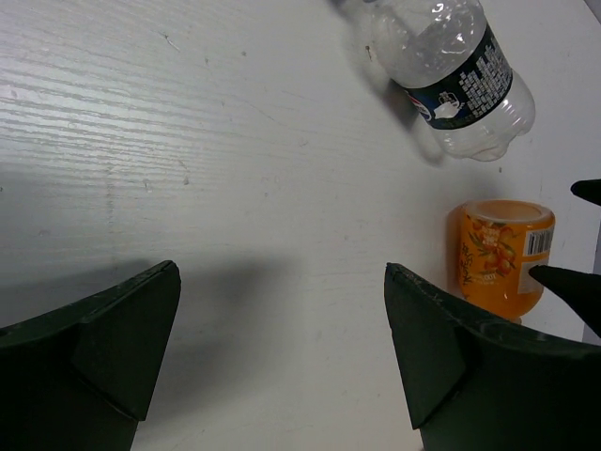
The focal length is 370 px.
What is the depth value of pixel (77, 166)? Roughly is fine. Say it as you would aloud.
Fourteen centimetres.
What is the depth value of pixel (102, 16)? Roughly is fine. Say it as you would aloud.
Fourteen centimetres.
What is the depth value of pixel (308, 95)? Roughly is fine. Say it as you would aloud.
Twenty centimetres.
